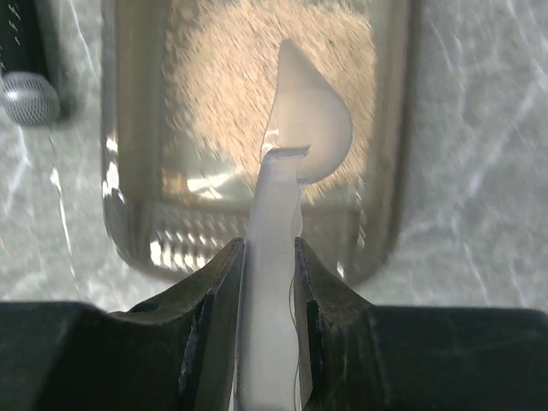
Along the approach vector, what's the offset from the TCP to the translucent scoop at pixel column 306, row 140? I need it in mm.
49

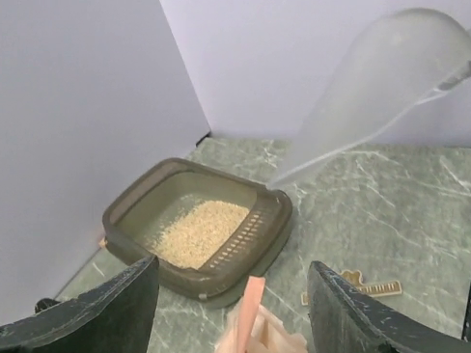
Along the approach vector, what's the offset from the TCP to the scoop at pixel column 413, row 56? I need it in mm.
66

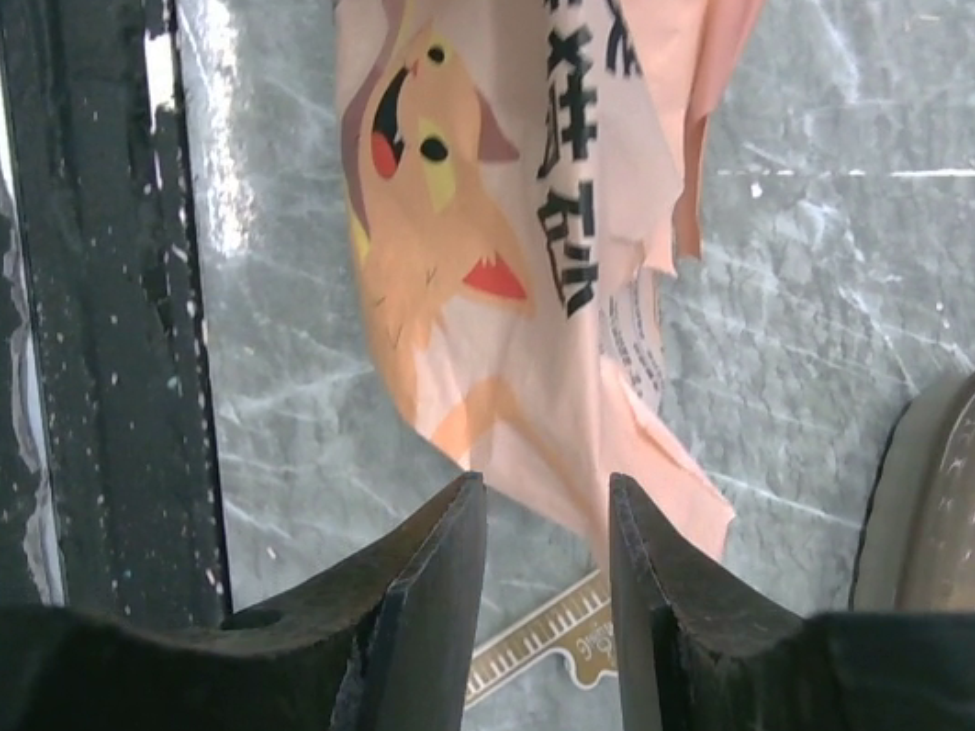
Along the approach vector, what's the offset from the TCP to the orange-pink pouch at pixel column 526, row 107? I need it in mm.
82

